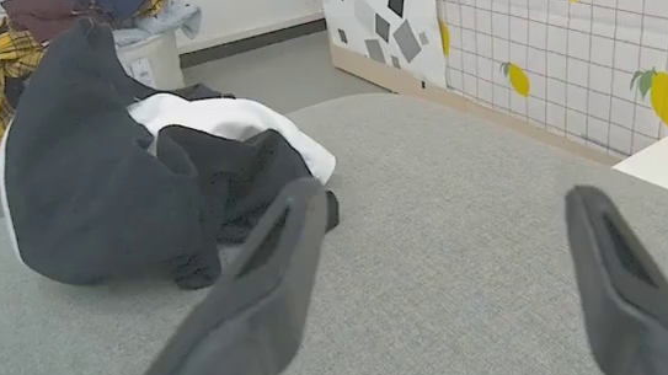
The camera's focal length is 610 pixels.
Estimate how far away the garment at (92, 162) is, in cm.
36.8
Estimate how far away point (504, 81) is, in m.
1.210
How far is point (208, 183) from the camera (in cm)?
36.2
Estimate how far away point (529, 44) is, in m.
1.127
